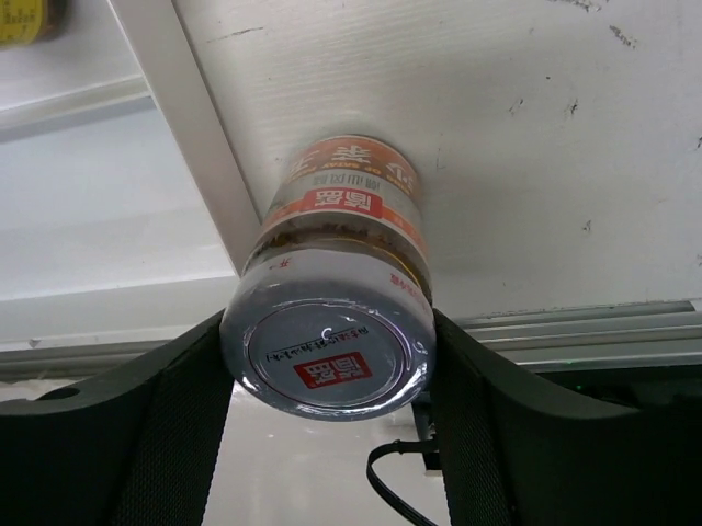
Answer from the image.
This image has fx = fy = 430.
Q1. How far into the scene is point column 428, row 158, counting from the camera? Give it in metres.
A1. 0.180 metres

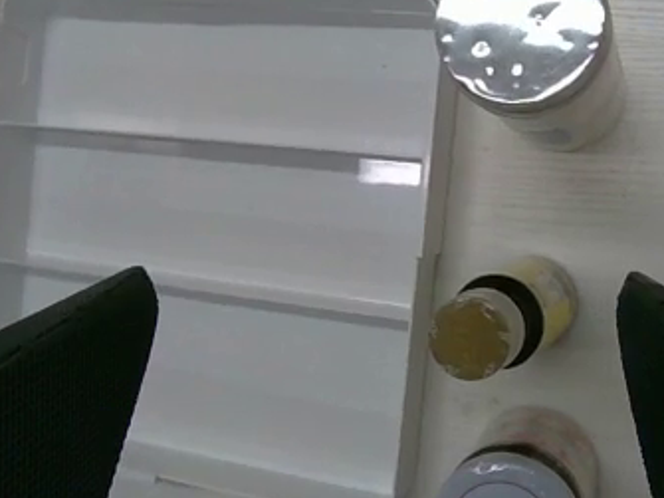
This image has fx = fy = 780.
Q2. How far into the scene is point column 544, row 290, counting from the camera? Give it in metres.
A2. 0.330 metres

